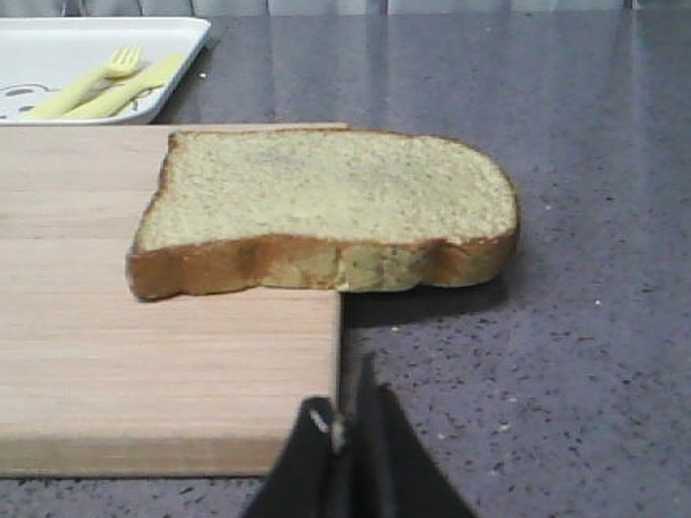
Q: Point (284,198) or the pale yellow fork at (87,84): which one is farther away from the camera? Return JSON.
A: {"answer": "pale yellow fork at (87,84)"}
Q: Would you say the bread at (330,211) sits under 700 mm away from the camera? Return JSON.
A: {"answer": true}
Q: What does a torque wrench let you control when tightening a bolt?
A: How much torque is applied
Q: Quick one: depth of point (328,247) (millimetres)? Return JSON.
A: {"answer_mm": 262}
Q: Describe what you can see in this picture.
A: A slice of bread rests partly on a wooden board and hangs over its edge above a dark speckled countertop, with a white tray holding pale yellow utensils behind it and the dark gripper tips in front.
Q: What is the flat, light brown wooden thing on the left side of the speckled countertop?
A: It looks like a wooden cutting board.
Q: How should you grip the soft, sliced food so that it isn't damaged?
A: Gently, with a light squeeze
